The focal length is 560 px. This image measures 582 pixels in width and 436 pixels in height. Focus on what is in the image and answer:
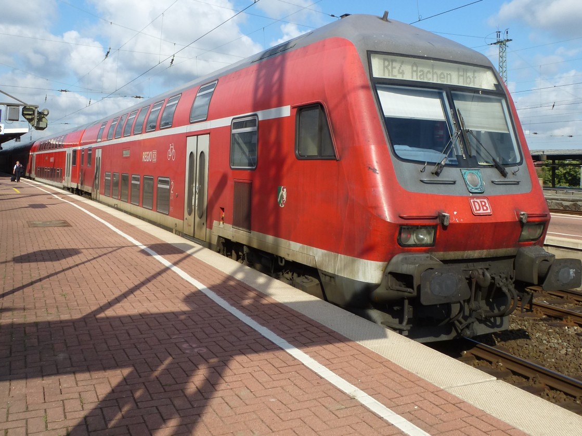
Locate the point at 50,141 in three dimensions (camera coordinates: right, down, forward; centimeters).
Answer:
(-1637, -524, 3801)

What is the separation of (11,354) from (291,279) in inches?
162

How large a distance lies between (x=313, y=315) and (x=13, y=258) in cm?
623

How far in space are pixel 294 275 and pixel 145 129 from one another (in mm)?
9223

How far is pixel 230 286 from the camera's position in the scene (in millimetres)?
7899

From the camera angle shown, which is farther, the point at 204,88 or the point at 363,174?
the point at 204,88

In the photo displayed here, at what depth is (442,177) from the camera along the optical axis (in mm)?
6288

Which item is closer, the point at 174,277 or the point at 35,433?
the point at 35,433

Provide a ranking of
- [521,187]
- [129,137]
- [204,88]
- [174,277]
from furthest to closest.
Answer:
[129,137], [204,88], [174,277], [521,187]

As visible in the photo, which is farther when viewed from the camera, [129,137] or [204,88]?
[129,137]

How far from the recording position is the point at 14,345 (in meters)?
5.24

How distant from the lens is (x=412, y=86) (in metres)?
6.66

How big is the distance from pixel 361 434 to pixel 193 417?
1.16 metres

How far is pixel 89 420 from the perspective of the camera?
3.78m

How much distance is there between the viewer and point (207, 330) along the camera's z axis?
586 centimetres

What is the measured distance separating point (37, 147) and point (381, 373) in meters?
45.6

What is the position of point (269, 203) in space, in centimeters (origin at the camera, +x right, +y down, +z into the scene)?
(-31, -21, 804)

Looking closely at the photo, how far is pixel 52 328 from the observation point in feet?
19.0

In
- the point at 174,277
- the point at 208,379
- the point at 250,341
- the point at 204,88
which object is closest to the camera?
the point at 208,379

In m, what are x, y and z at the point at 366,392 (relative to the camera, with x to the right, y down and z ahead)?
(0.59, 1.37, 4.39)

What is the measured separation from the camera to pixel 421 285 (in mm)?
5578

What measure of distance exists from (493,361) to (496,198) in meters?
1.92

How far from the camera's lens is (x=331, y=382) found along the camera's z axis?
4562mm
